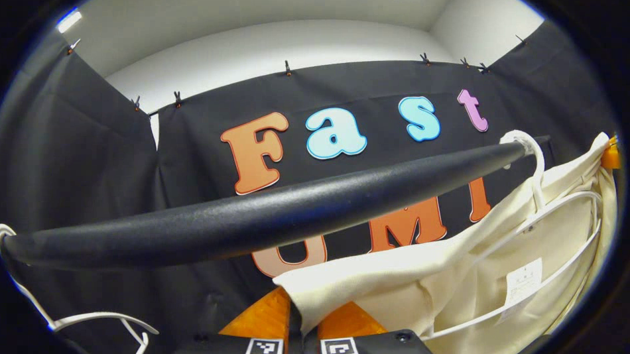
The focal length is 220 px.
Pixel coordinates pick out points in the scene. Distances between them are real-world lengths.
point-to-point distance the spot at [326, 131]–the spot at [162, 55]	1.455 metres
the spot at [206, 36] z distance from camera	1.018 metres
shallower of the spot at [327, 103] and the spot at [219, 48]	the spot at [327, 103]
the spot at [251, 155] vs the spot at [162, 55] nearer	the spot at [251, 155]
